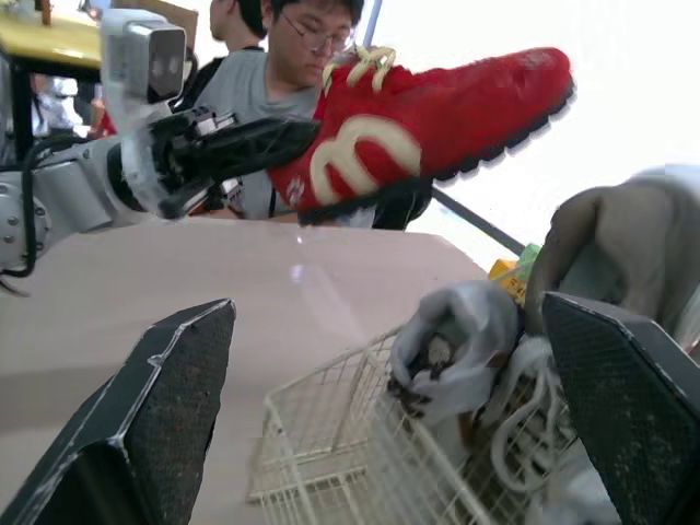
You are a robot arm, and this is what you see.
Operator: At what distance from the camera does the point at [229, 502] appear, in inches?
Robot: The point at [229, 502] sits about 12.2 inches away.
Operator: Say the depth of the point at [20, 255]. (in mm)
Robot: Depth: 287 millimeters.
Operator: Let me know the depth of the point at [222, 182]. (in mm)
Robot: The point at [222, 182] sits about 286 millimeters away.
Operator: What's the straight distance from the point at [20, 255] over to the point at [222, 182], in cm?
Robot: Looks like 14.7 centimeters.
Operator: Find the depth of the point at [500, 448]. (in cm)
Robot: About 23.9 centimeters from the camera.
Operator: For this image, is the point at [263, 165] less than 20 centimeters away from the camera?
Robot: No.
